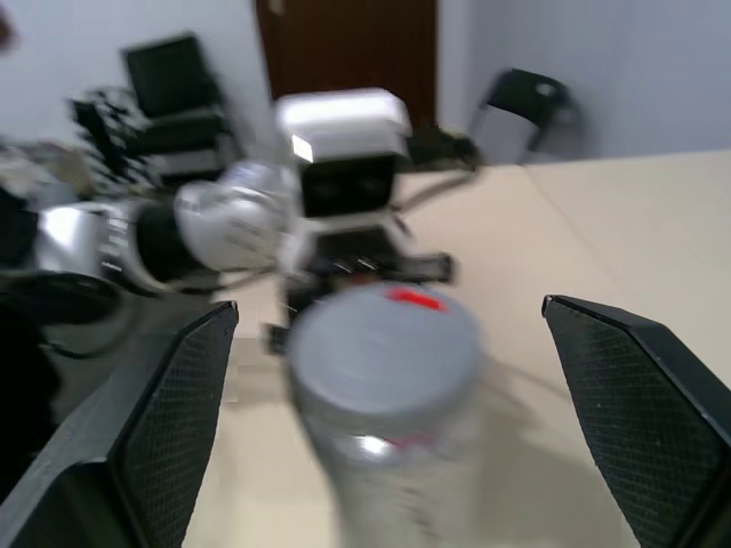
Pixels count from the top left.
Operator: Okay, how far behind the spot at pixel x=219, y=344 does the spot at pixel x=189, y=265 sit? (Unit: centimeters) Number only.
Robot: 19.2
Operator: camera distance: the spot at pixel x=259, y=218 less than the spot at pixel x=379, y=416? Write 1 for yes and 0 for no.
Robot: 0
Operator: Measure the spot at pixel x=185, y=331 to the spot at pixel x=189, y=265, straight line. (Unit: centimeters) Number only.
Robot: 21.9
Operator: Quick one: depth of the spot at pixel x=72, y=218? (Unit: centimeters) Number only.
Robot: 27.4
Operator: What's the distance from my viewpoint to the spot at pixel x=185, y=331? (Unit: centimeters) Number only.
Robot: 7.6
Operator: Need depth of the spot at pixel x=339, y=389 from the camera. (Unit: centimeters) Number only.
Robot: 10.9
